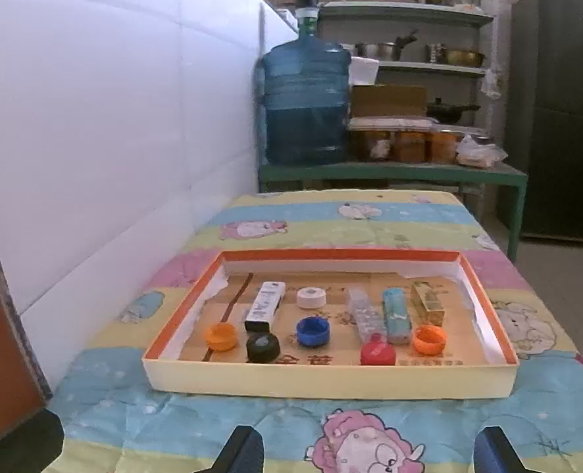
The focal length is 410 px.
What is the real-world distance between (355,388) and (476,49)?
2442 millimetres

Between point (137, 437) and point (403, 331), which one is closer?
point (137, 437)

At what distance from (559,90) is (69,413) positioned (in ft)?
7.474

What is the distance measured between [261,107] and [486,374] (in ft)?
3.598

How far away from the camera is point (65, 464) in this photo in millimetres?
236

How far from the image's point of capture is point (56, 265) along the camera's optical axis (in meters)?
0.365

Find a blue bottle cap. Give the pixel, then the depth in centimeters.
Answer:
(312, 332), 36.2 centimeters

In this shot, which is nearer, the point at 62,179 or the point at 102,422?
the point at 102,422

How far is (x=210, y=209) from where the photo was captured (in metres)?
0.809

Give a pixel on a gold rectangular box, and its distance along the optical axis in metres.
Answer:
(427, 301), 0.374 metres

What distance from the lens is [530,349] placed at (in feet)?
1.035

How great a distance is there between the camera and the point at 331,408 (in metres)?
0.275

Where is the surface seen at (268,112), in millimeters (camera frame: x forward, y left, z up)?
(1207, 80, 383)

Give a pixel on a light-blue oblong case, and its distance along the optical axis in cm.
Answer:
[396, 315], 36.6 cm

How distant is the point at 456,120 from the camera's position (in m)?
2.144

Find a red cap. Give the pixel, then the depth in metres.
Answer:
[376, 352], 0.316 metres

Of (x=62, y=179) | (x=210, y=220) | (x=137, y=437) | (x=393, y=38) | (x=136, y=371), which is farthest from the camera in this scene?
(x=393, y=38)

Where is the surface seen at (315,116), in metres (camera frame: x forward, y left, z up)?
(1.194, -0.060, 0.364)

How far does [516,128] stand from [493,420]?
6.960 ft

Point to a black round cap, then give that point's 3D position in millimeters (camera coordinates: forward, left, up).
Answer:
[262, 349], at (336, 26, -94)

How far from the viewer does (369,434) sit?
0.810ft

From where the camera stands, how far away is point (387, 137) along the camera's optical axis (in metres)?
1.196

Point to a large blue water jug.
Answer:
(307, 104)
